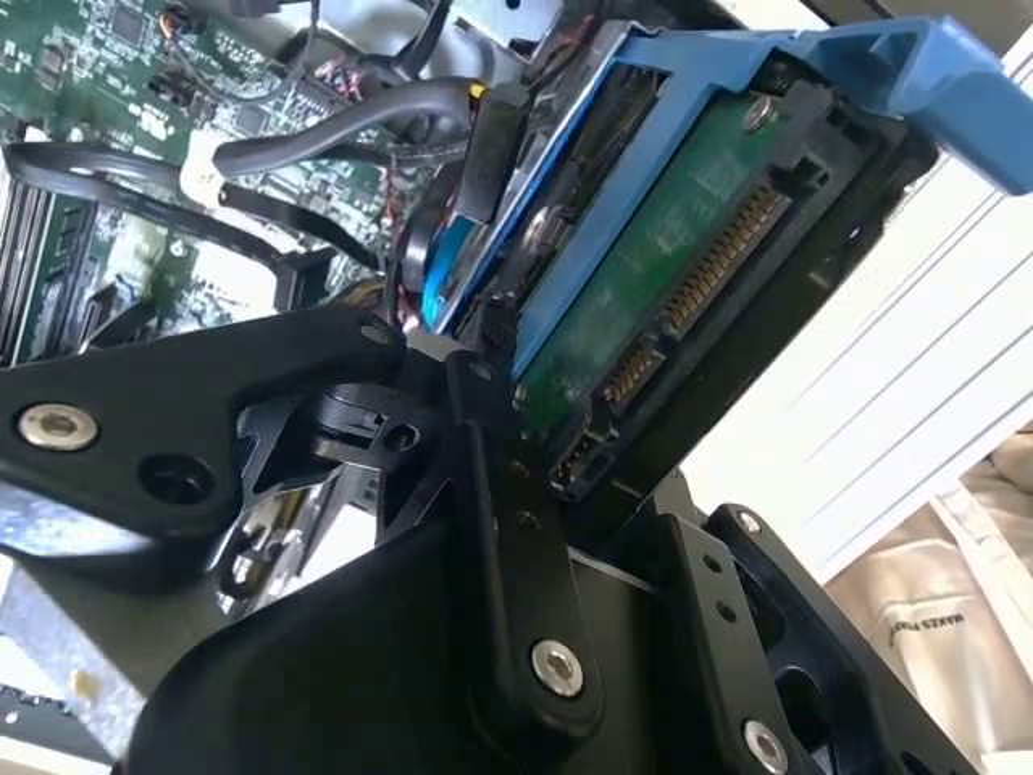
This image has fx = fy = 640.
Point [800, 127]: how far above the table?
23.5cm
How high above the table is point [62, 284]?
2.5cm
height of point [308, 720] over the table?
29.2cm
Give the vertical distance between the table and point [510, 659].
28.6cm
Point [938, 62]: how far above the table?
24.3cm
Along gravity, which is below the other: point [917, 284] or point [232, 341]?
point [917, 284]
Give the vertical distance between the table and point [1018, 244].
0.0cm
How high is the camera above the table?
32.4cm
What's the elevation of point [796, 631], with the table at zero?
26.0cm
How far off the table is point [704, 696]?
28.3cm
